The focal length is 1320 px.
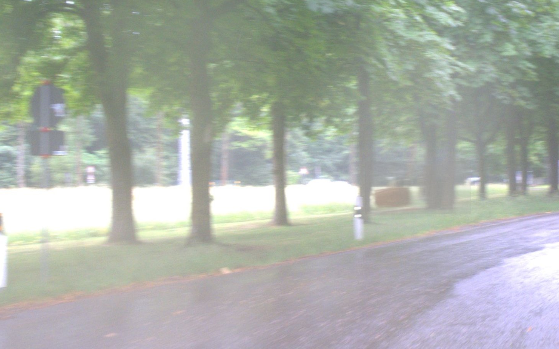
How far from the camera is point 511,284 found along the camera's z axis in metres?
16.2

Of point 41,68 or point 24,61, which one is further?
point 41,68

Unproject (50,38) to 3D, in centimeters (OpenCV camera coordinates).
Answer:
(-617, -364, 3538)

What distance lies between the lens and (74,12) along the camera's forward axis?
106ft

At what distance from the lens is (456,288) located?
15.4 m

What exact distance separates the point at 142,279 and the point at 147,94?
2178 centimetres

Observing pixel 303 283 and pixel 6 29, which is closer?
pixel 303 283

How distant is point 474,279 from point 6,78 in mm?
19222

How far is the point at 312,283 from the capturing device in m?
16.4

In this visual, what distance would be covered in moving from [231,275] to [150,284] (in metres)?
2.00

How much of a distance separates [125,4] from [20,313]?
1947 cm

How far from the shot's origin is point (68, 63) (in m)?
35.3

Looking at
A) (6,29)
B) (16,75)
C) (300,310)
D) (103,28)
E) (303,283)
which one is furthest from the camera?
(16,75)

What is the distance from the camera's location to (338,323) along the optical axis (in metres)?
12.4

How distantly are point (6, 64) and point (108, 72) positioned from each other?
4120 millimetres

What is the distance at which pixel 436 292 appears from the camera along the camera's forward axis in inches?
597

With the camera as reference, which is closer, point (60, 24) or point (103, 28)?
point (103, 28)

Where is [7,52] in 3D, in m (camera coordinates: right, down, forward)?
(-5.96, -2.67, 28.88)

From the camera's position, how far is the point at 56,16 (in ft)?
110

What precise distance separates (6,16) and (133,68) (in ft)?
13.2

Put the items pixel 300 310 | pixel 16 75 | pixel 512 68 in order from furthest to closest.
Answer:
pixel 512 68 > pixel 16 75 > pixel 300 310

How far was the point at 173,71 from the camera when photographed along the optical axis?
3358 centimetres

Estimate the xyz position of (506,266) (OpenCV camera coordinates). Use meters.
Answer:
(3.22, 1.29, 18.71)
